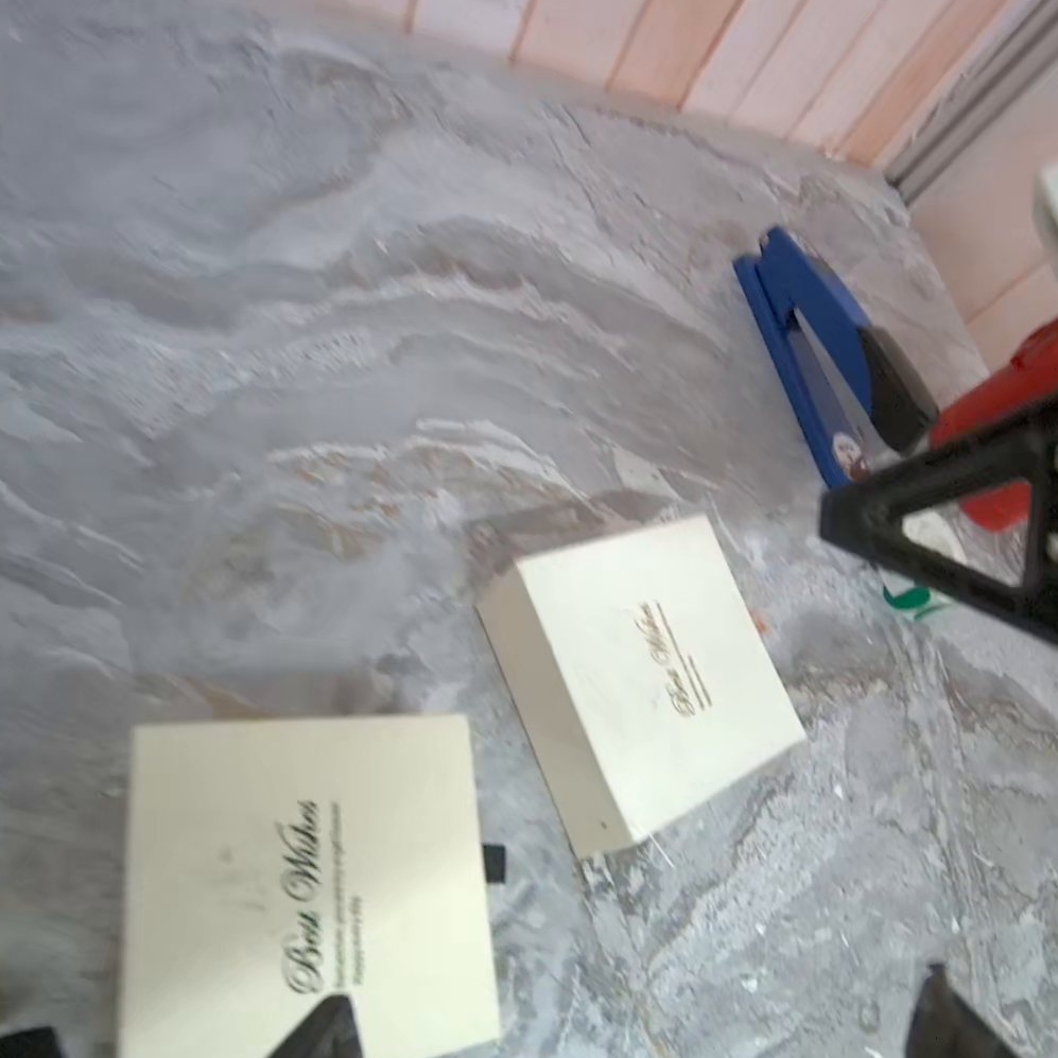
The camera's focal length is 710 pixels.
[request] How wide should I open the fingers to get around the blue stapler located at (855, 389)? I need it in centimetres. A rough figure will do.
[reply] 5
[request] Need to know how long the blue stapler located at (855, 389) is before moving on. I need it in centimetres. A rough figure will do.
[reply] 13
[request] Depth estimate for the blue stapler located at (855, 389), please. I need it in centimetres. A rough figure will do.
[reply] 38
